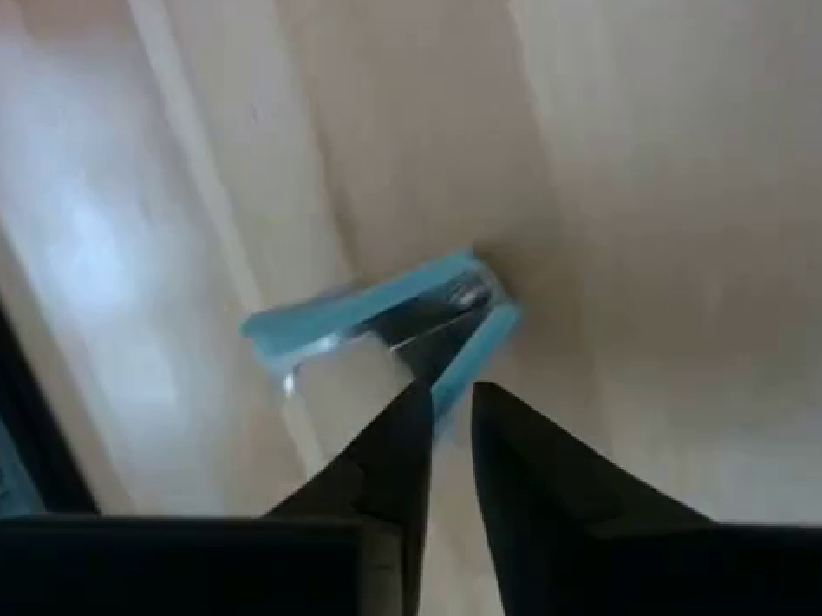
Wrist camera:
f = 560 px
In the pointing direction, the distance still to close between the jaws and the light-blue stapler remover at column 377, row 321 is fourteen millimetres.
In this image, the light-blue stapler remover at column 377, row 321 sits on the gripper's left.
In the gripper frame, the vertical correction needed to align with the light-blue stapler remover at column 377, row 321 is twelve millimetres up.
